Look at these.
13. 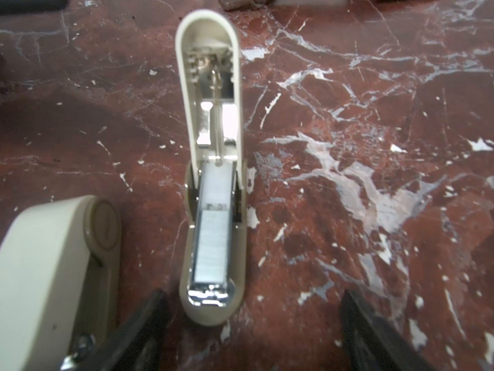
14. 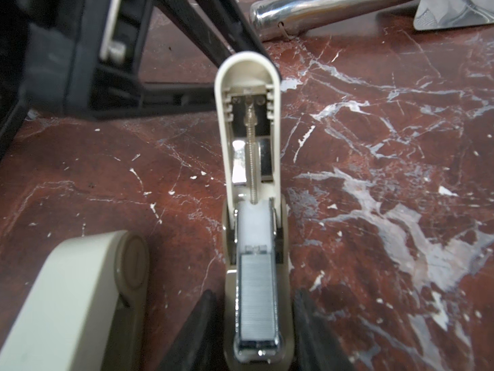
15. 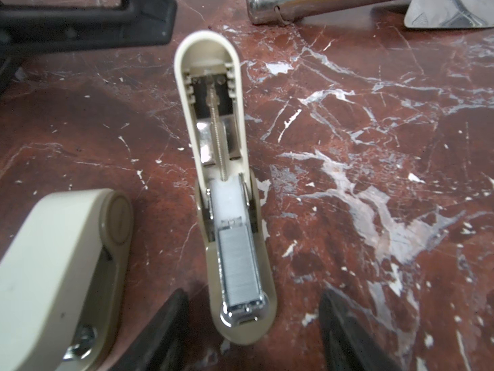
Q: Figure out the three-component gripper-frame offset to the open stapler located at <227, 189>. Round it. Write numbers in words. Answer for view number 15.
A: one centimetre to the left, three centimetres up and three centimetres forward
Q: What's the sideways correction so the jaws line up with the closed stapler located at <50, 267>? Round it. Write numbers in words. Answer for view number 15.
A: six centimetres to the left
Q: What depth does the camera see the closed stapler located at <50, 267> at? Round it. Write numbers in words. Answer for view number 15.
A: seven centimetres
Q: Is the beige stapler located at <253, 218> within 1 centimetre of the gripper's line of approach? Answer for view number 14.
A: no
